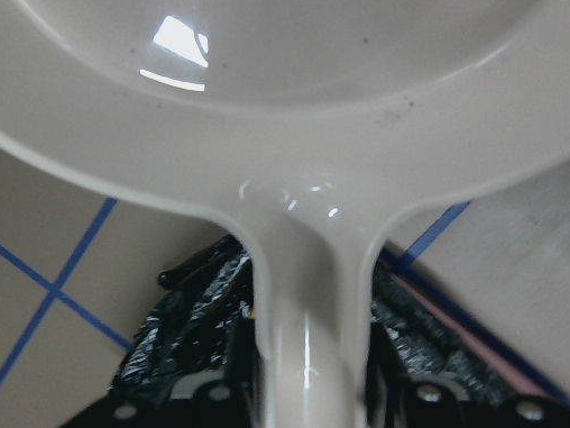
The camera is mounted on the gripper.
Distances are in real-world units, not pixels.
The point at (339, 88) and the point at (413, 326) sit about 26.3 cm from each other.
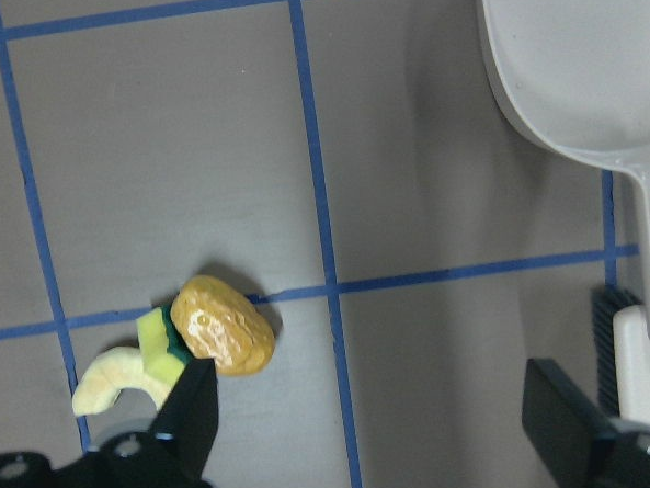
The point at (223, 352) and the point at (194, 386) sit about 27.1 cm from each other.
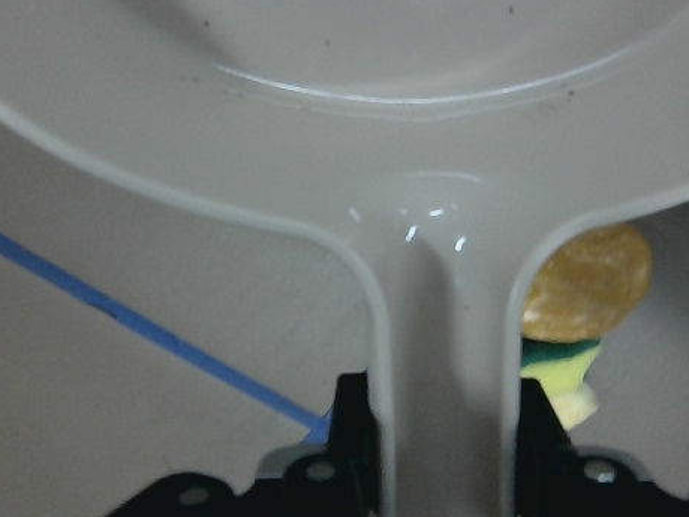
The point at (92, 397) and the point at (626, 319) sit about 27.1 cm from each other.
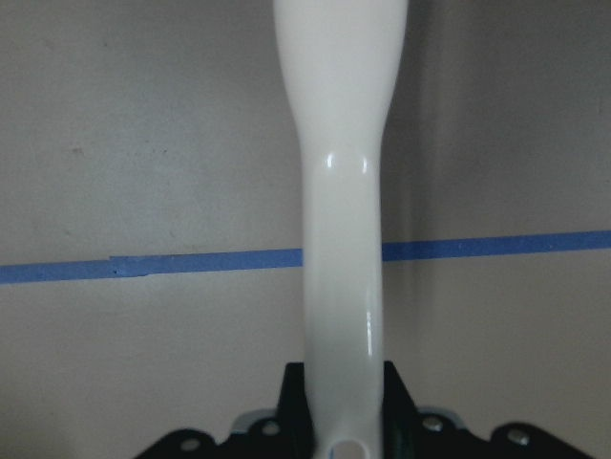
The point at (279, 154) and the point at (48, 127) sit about 10.2 cm from each other.
